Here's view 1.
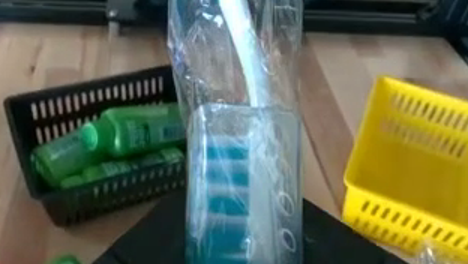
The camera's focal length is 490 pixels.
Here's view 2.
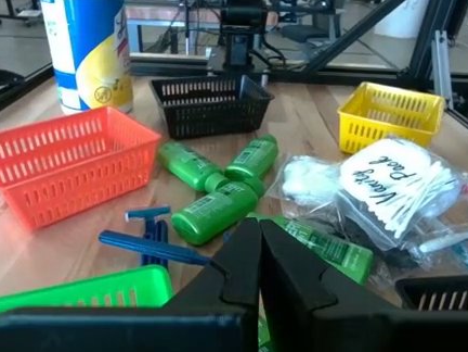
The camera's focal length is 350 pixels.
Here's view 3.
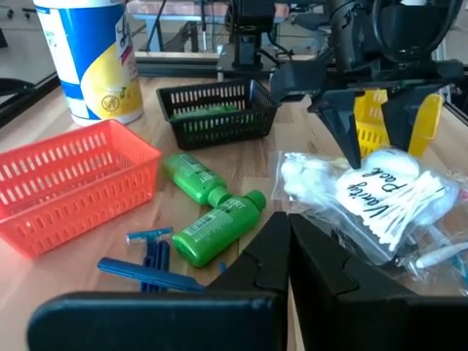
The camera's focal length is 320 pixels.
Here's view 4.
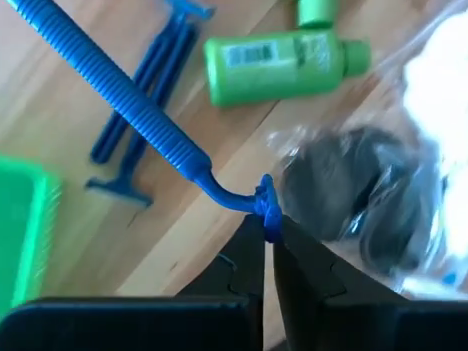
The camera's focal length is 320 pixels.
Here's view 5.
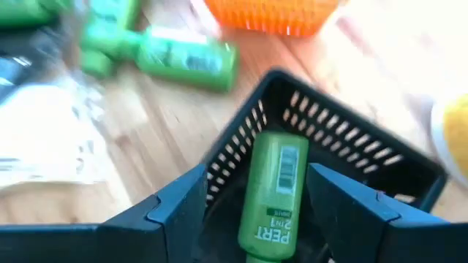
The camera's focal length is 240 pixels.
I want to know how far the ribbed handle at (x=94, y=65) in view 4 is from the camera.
approximately 3.7 inches

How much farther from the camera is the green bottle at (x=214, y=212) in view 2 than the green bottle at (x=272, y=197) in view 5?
6.5 inches

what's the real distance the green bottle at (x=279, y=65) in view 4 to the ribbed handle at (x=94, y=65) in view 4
approximately 4.5 inches

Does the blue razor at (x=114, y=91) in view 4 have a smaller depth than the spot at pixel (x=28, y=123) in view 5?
yes

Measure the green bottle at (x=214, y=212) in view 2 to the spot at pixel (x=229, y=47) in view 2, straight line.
approximately 18.9 inches

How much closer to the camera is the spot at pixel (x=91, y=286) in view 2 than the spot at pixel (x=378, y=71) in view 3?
3.5 inches

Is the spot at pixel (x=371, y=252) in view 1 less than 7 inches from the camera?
yes

